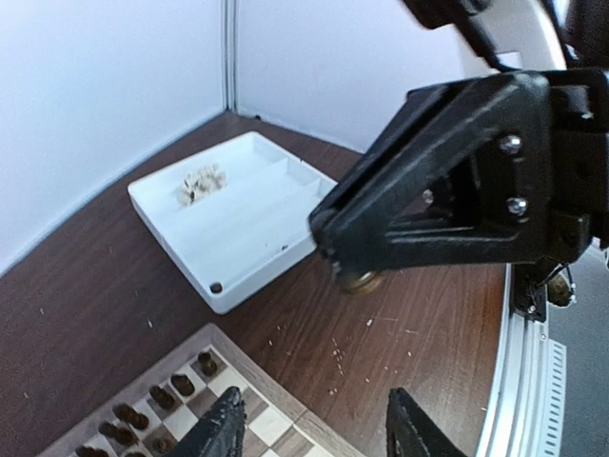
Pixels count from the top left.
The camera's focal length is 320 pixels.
From the wrist camera view, is the board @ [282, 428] on the gripper's left side?
Yes.

Whether the dark pawn @ [181, 381] is to the gripper's right.
No.

Euclidean distance, fingertips → the white tray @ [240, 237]?
15.1 inches.

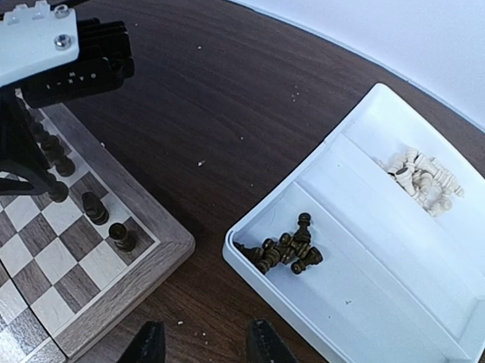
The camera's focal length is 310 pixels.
From the wrist camera view, is the dark pawn @ [95, 209] on the gripper's left side?
Yes.

Whether the white three-compartment tray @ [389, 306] is to the gripper's right.
Yes.

